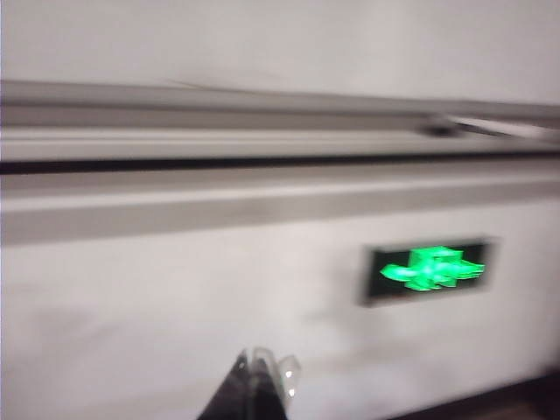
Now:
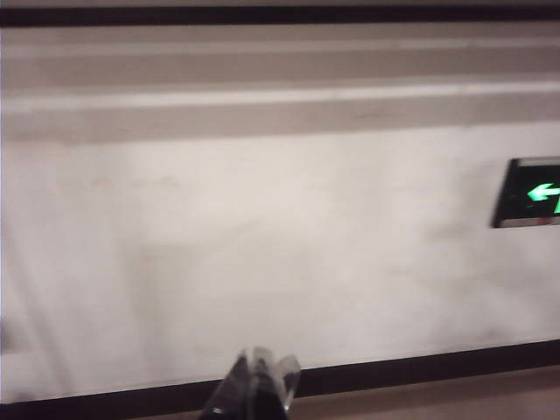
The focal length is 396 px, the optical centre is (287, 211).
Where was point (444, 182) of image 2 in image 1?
[315, 269]
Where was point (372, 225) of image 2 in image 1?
[251, 315]
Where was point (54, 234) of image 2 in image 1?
out of view
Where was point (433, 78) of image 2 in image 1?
[294, 180]
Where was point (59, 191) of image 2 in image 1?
out of view
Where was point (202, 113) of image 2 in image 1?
[63, 218]
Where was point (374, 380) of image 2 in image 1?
out of view
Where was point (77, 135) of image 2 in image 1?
out of view
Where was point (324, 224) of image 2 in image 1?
[202, 319]
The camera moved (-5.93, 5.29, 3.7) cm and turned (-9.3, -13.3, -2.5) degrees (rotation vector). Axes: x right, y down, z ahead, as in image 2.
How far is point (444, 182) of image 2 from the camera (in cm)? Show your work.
Match in image 1: (315, 269)
Lens distortion: small
Without the rotation = (315, 269) rotated by (9.3, 13.3, 2.5) degrees = (409, 208)
Parallax in x = 409 - 444 = -35 px
Pixels from centre = 409 - 287 = 122 px
Depth = (focal length × move right - pixels from centre × move ahead) / parallax = (396 × (-5.93) - 122 × 3.7) / (-35) = (-2348.28 - 451.4) / (-35) = -2799.68 / (-35) = 80.0 cm
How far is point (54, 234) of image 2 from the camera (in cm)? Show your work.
Match in image 1: out of view, so can't triangulate
Depth by eye ≈ 73.5 cm
